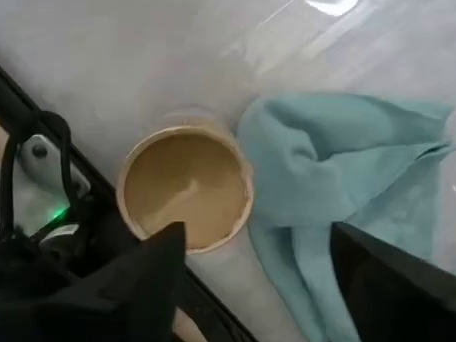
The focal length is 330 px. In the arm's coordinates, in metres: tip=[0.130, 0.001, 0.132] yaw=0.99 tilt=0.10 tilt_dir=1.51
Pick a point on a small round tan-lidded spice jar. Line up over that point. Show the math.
Small round tan-lidded spice jar: at (187, 189)
Where the gripper would land: (249, 204)
Error right in the picture: about -0.026 m
Error up in the picture: about 0.003 m
Picture right, in the arm's axes = (cos(yaw), sin(yaw)) = (cos(0.99), sin(0.99)) = (0.549, 0.836)
Picture up, in the arm's axes = (-sin(yaw), cos(yaw)) = (-0.836, 0.549)
Move = error right * picture right + error up * picture up = -0.026 * (0.549, 0.836) + 0.003 * (-0.836, 0.549) = (-0.017, -0.020) m
New position = tip + move = (0.130, 0.001) + (-0.017, -0.020) = (0.113, -0.019) m
Distance to move = sqrt((-0.017)^2 + (-0.020)^2) = 0.026 m
Lined up already (within 0.02 m)? 0.026 >= 0.02, so no
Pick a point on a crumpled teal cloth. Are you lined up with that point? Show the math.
Crumpled teal cloth: at (340, 189)
Where the gripper would land: (249, 204)
Error right in the picture: about 0.071 m
Error up in the picture: about -0.018 m (measured in the arm's xy plane; from this camera angle, the point appears above the landing spot)
Picture right, in the arm's axes = (cos(yaw), sin(yaw)) = (cos(0.99), sin(0.99)) = (0.549, 0.836)
Picture up, in the arm's axes = (-sin(yaw), cos(yaw)) = (-0.836, 0.549)
Move = error right * picture right + error up * picture up = 0.071 * (0.549, 0.836) + (-0.018) * (-0.836, 0.549) = (0.054, 0.049) m
New position = tip + move = (0.130, 0.001) + (0.054, 0.049) = (0.184, 0.050) m
Distance to move = sqrt(0.054^2 + 0.049^2) = 0.073 m
Lined up (within 0.02 m)? 0.073 >= 0.02, so no
